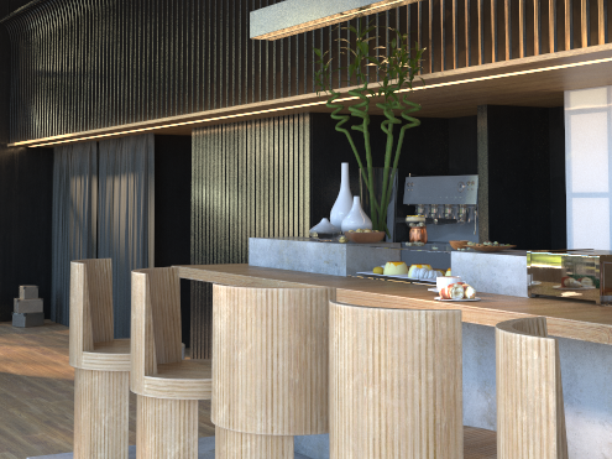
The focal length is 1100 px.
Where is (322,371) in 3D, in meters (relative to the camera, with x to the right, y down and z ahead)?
(0.05, 0.47, 3.72)

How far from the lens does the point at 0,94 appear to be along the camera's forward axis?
1268 cm

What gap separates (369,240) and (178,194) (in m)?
5.53

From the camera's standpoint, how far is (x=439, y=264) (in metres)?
4.60

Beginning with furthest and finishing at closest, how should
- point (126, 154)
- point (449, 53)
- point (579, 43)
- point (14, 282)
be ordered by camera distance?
point (14, 282), point (126, 154), point (449, 53), point (579, 43)

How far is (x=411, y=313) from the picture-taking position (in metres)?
2.99

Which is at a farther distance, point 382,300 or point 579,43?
point 579,43

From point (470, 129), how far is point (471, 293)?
14.0ft

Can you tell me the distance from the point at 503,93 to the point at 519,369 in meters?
4.12

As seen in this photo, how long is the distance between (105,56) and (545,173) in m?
4.47

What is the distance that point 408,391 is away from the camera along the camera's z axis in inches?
118

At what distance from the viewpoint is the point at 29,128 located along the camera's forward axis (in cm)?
1206

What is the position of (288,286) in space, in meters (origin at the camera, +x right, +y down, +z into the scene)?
(-0.08, 0.25, 4.90)

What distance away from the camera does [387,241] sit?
18.3ft

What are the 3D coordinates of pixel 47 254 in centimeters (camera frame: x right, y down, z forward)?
(-306, 29, 1304)

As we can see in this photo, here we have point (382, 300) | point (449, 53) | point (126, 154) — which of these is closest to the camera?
point (382, 300)

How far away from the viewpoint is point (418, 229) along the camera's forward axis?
16.4 ft

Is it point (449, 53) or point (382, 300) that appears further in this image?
point (449, 53)

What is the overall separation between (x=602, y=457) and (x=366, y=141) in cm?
221

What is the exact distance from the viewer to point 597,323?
3.28 meters

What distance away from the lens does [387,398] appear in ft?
9.90

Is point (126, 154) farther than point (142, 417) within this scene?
Yes

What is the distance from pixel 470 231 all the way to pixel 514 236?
0.45 m
